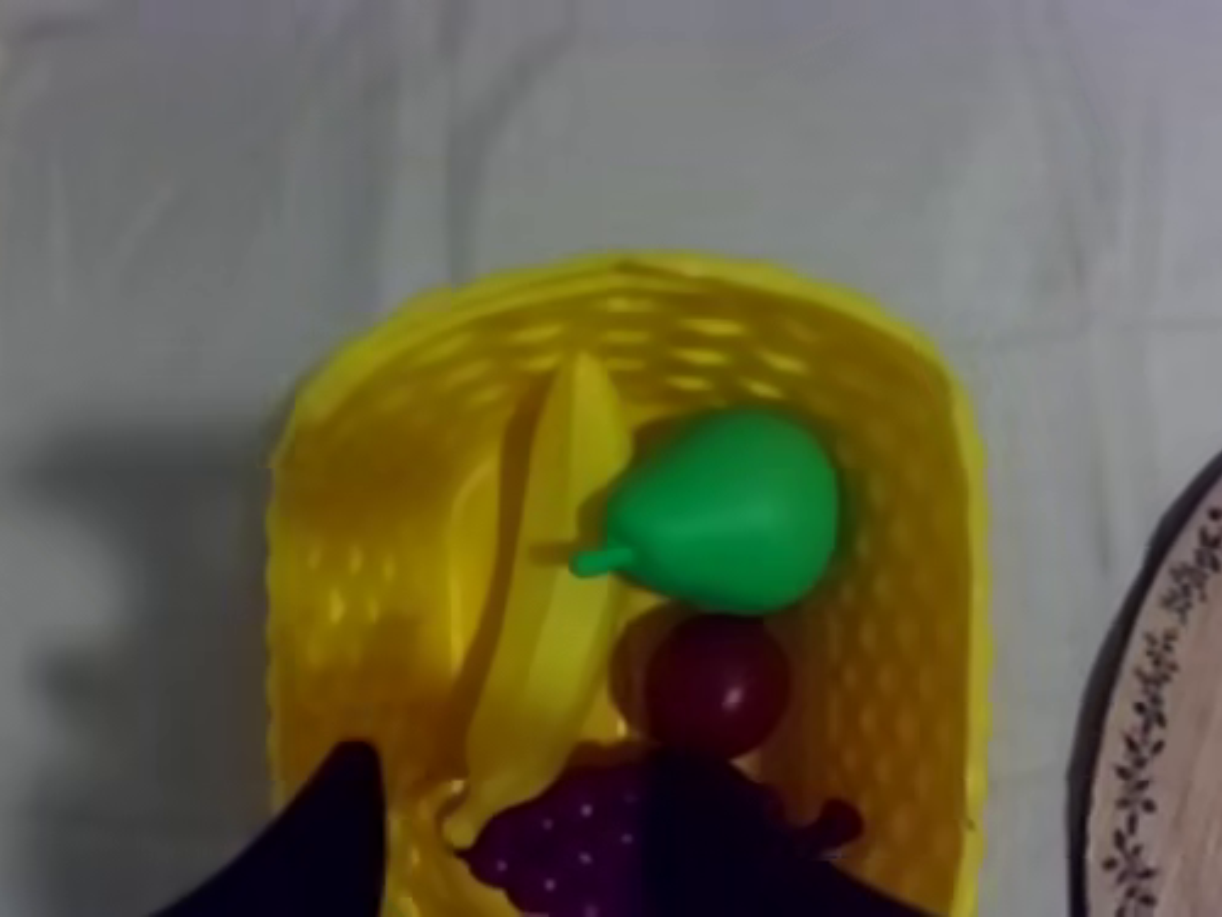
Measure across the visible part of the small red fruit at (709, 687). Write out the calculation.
Physical span: about 4.7 cm
Endpoints: (642, 687), (789, 687)
Span in pixels = 789 - 642 = 147 px
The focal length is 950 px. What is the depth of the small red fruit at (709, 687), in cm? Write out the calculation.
Distance from the camera = focal length * physical span / span in pixels = 950 * 4.7 / 147 = 30.4 cm
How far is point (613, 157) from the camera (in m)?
0.345
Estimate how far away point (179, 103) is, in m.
0.372
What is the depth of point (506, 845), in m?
0.291
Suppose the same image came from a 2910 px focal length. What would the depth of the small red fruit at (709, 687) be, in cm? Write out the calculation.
Distance from the camera = focal length * physical span / span in pixels = 2910 * 4.7 / 147 = 93.0 cm
